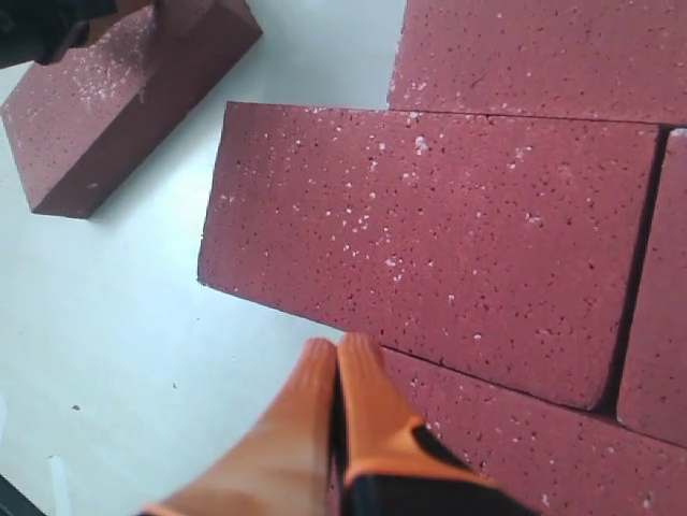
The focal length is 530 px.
| deeper object, point (379,332) vs point (381,69) | Point (381,69). |
| closer to camera (point (245,285) vs point (297,49)) | Point (245,285). |
| point (604,315) depth (from camera) | 0.21 metres. |
| depth separation point (544,139) to point (203,79) | 0.16 metres. |
| Distance (point (297,49), point (379,332)) | 0.21 metres. |
